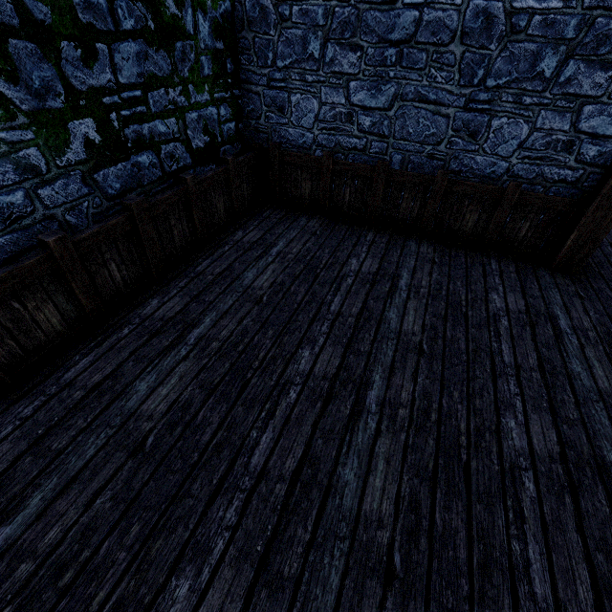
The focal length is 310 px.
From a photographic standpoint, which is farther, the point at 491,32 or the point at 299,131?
the point at 299,131

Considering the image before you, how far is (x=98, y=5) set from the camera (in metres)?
2.86

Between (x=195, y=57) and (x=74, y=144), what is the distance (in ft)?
7.15

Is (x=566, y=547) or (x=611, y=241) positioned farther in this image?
(x=611, y=241)

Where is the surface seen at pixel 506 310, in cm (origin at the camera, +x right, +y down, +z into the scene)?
(261, 6, 399)

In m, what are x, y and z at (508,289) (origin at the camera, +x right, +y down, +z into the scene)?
(2.88, -0.24, 4.35)

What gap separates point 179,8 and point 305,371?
4.50 m

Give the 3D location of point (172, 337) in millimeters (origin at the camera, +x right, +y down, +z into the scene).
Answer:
(-1456, 339, 3340)

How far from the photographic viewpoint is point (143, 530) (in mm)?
2037

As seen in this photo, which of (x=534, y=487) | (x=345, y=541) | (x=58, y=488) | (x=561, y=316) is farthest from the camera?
(x=561, y=316)

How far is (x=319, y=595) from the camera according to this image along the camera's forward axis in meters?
1.84

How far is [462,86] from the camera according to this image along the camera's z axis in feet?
13.4

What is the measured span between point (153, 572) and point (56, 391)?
1.82 m

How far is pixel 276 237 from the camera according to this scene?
16.9ft

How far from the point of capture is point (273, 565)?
6.35 ft

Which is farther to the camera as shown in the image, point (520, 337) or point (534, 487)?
point (520, 337)

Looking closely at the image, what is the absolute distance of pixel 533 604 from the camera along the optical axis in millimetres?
1859

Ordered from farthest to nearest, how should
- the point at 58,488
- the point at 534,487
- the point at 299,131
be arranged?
the point at 299,131 → the point at 534,487 → the point at 58,488

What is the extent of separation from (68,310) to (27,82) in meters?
1.98

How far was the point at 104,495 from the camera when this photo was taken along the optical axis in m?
2.18

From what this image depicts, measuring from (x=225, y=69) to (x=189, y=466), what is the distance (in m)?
5.35

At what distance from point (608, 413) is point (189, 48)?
6256 mm

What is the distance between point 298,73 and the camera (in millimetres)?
4680
